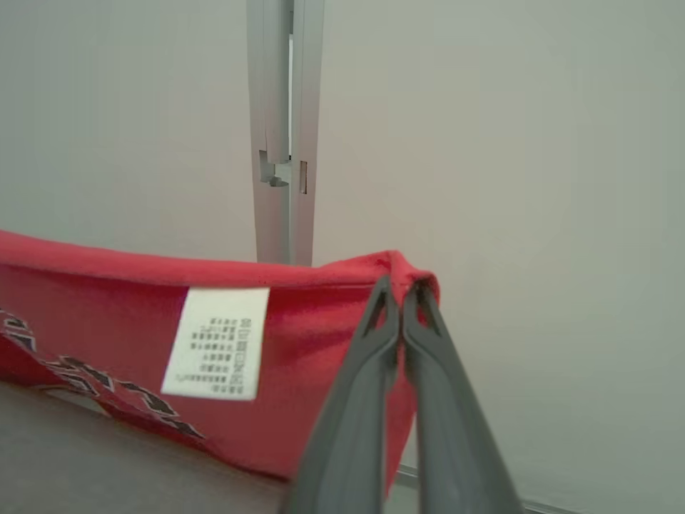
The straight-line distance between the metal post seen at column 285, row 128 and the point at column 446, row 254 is 21.5 cm.
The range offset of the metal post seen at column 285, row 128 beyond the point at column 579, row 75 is 10.0 cm.
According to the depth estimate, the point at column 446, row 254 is 37.0 cm from the camera.
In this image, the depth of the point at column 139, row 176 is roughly 45.8 cm.
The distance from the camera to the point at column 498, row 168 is 32.3 cm.
